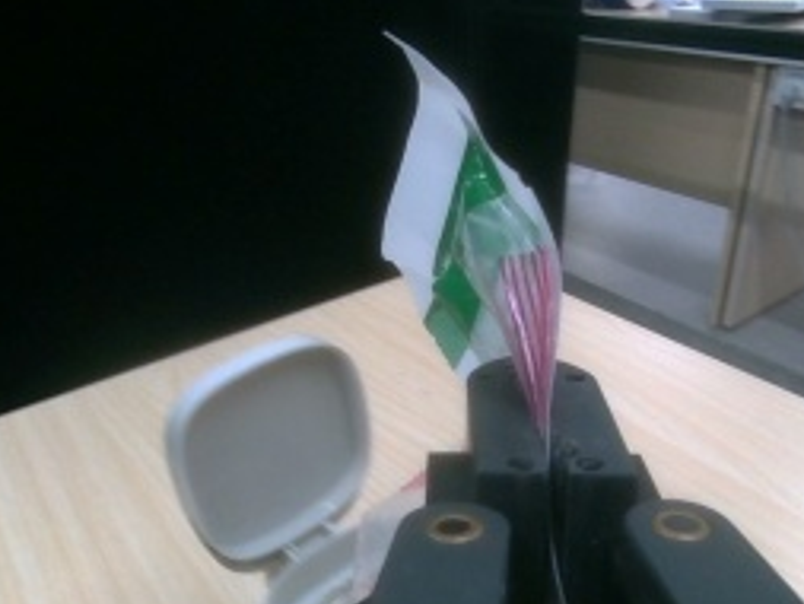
> What does the white lid at x=265, y=427 measure across? I need it in centimeters.
7.5
> What distance is the white lid at x=265, y=427 from the camera at? I need it in centimeters.
24.2
